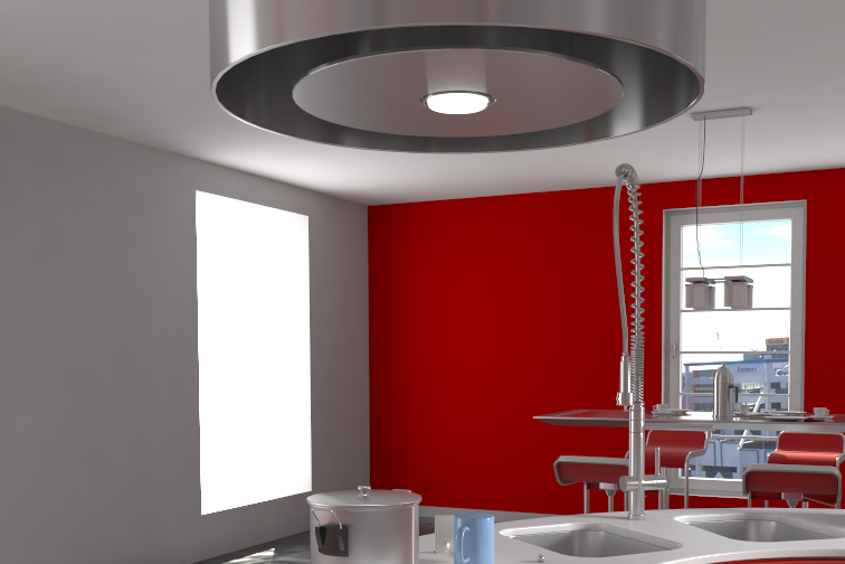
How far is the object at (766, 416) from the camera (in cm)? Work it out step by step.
Edge pixels: (740, 416), (792, 416)
Actual span ≈ 26.8 cm
Span in the image = 792 - 740 = 52 px
Focal length ≈ 990 px
Depth = focal length · actual span / span in the image = 990 · 26.8 / 52 = 510.2 cm
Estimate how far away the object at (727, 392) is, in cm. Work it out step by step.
Edge pixels: (725, 363), (723, 421)
Actual span ≈ 30.5 cm
Span in the image = √((725 - 723)² + (421 - 363)²) = 58 px
Depth = focal length · actual span / span in the image = 990 · 30.5 / 58 = 520.6 cm
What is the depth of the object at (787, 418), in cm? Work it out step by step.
Edge pixels: (764, 418), (811, 418)
Actual span ≈ 23.1 cm
Span in the image = 811 - 764 = 47 px
Depth = focal length · actual span / span in the image = 990 · 23.1 / 47 = 486.6 cm
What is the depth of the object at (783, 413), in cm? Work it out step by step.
Edge pixels: (764, 414), (809, 413)
Actual span ≈ 24.4 cm
Span in the image = √((809 - 764)² + (414 - 413)²) = 45 px
Depth = focal length · actual span / span in the image = 990 · 24.4 / 45 = 536.8 cm
